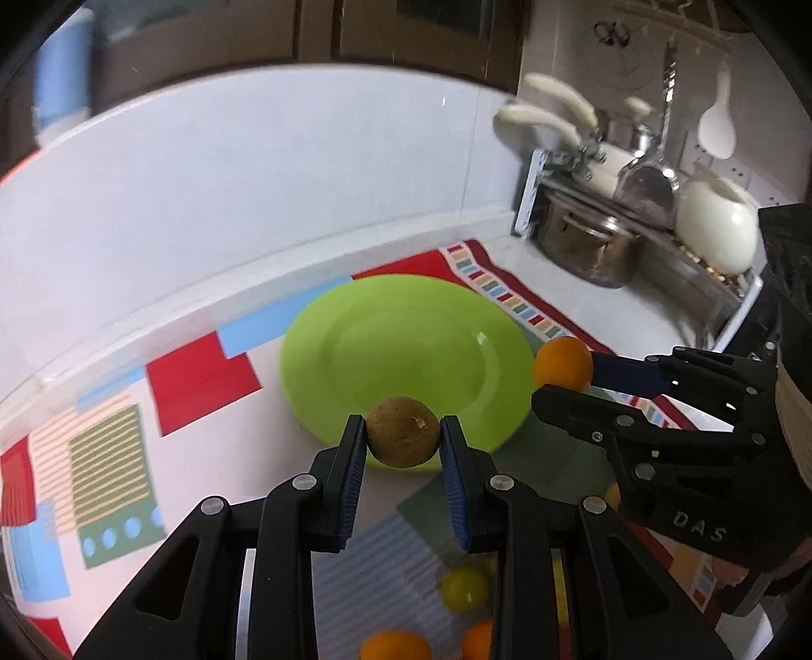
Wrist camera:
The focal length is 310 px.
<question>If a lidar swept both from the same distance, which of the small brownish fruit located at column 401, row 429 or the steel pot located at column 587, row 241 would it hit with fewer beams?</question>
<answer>The small brownish fruit.</answer>
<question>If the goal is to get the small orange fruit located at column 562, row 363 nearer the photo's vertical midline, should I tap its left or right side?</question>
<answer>Right.</answer>
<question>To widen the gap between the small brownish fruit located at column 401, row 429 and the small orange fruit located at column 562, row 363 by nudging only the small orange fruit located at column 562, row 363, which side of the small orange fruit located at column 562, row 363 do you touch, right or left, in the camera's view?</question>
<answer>Left.</answer>
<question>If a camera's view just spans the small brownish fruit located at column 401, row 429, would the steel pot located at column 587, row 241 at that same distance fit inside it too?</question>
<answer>No.</answer>
